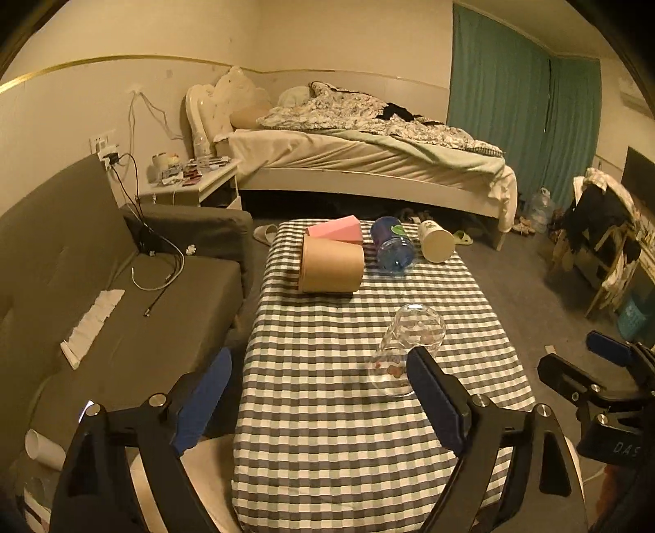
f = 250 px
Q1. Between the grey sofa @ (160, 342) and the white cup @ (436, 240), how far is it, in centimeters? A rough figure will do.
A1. Roughly 67 cm.

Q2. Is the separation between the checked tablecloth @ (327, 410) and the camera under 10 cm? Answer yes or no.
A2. No

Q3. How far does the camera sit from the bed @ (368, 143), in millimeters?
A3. Around 1243 mm.

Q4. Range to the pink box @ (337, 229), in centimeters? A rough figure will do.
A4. Close to 44 cm.

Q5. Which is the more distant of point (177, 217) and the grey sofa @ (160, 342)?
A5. Point (177, 217), I'd say.

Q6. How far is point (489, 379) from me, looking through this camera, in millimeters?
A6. It's roughly 270 mm from the lens.

